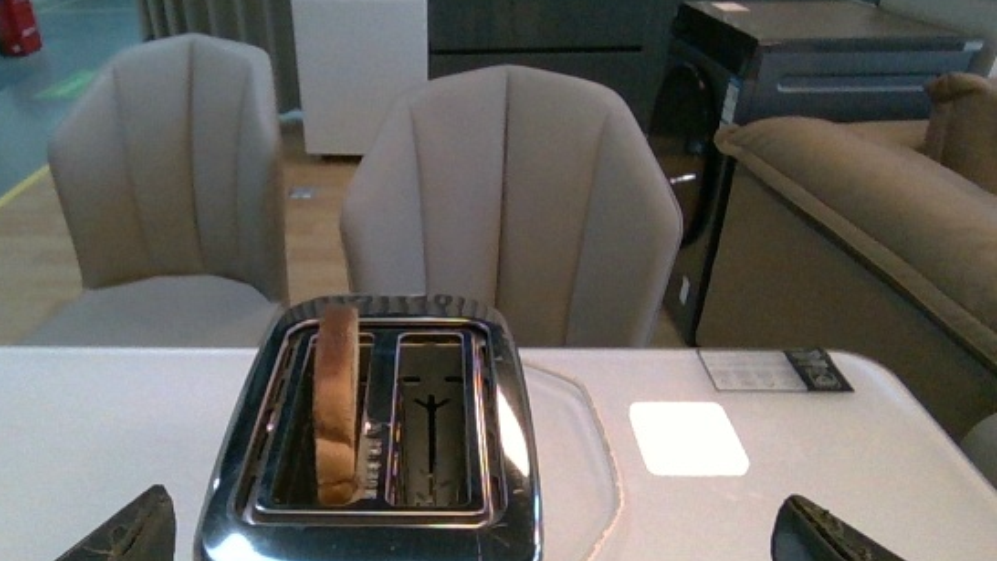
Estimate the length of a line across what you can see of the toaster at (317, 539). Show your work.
Actual span ≈ 14.1 cm
Opposite edges: (196, 539), (541, 539)
Span in the image = 541 − 196 = 345 px
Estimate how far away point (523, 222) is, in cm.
114.5
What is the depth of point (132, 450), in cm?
63.4
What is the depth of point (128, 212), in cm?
141.4
